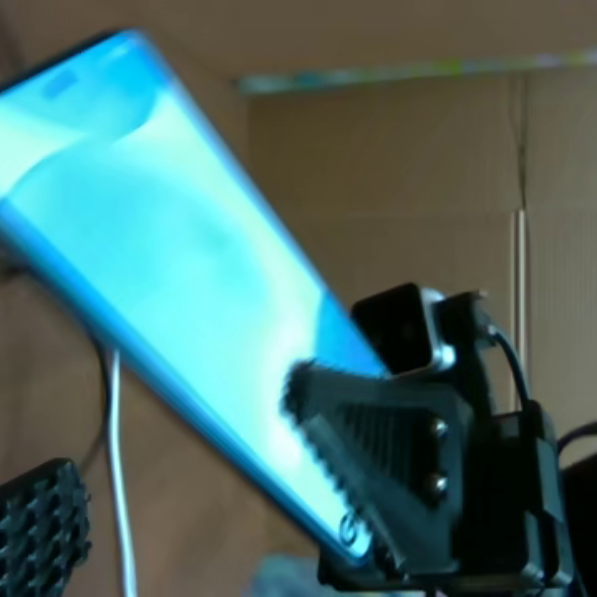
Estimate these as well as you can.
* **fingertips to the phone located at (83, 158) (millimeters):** 91
